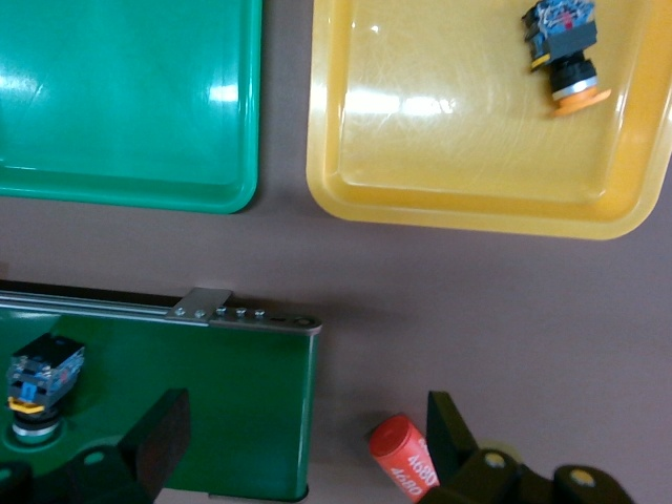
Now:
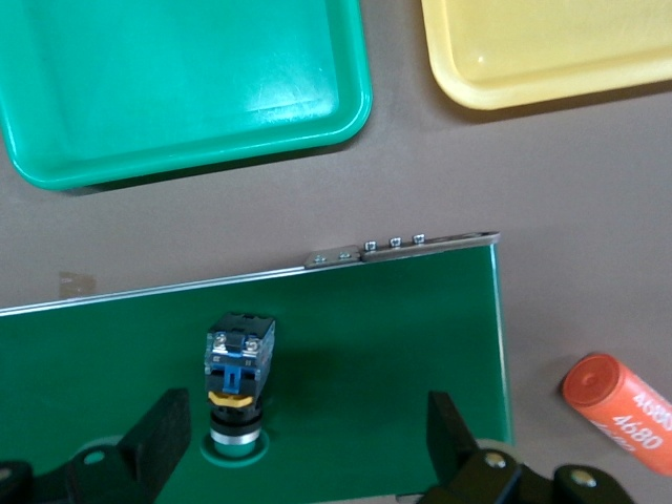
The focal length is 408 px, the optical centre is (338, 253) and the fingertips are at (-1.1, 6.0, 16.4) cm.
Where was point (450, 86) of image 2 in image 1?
[317, 193]
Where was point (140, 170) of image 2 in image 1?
[48, 195]
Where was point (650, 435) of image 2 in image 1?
[414, 485]
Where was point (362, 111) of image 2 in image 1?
[244, 196]
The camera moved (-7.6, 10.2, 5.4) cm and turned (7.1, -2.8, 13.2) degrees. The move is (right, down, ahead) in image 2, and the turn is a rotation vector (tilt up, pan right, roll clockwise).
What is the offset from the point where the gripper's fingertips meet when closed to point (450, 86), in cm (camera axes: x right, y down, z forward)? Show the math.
Same point in image 1: (317, 193)
Lens distortion: small
Corrected for the turn = (317, 193) rotated by (-7.1, 2.8, -13.2) degrees = (330, 248)
Disparity in y = 248 - 86 = 162 px
Pixels from centre = 248 - 253 = -5 px
Depth = (focal length · move down - pixels from centre · move ahead) / disparity = (408 · 10.2 - (-5) · 5.4) / 162 = (4161.6 - (-27)) / 162 = 4188.6 / 162 = 25.9 cm
Right of the camera = (x - centre x) · depth / focal length = (450 - 338) · 25.9 / 408 = 7.1 cm
Down from the camera = (y - centre y) · depth / focal length = (86 - 253) · 25.9 / 408 = -10.6 cm
From the fingertips = (right, down, depth) - fingertips = (7.1, -10.6, 25.9) - (-1.1, 6.0, 16.4) = (8.2, -16.6, 9.5) cm
Is that point where the fingertips would close? no
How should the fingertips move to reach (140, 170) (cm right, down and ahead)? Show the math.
Same point in image 1: (48, 195)
Lens distortion: small
Corrected for the turn = (48, 195) rotated by (-7.1, 2.8, -13.2) degrees = (77, 310)
Disparity in y = 310 - 170 = 140 px
Pixels from centre = 310 - 253 = 57 px
Depth = (focal length · move down - pixels from centre · move ahead) / disparity = (408 · 10.2 - 57 · 5.4) / 140 = (4161.6 - 307.8) / 140 = 3853.8 / 140 = 27.5 cm
Right of the camera ≈ -13.5 cm
Down from the camera ≈ -5.7 cm
From the fingertips = (right, down, depth) - fingertips = (-13.5, -5.7, 27.5) - (-1.1, 6.0, 16.4) = (-12.4, -11.7, 11.1) cm
Is that point where the fingertips would close? no
